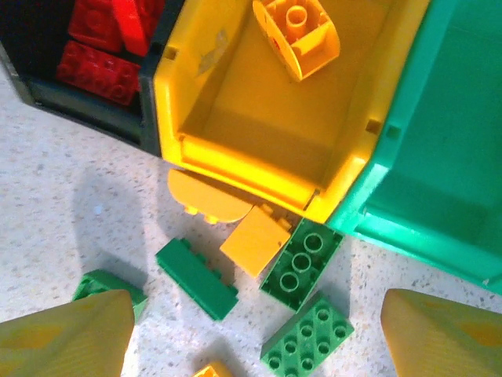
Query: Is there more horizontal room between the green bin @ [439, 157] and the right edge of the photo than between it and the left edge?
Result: no
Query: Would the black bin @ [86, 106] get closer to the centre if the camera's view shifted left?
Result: yes
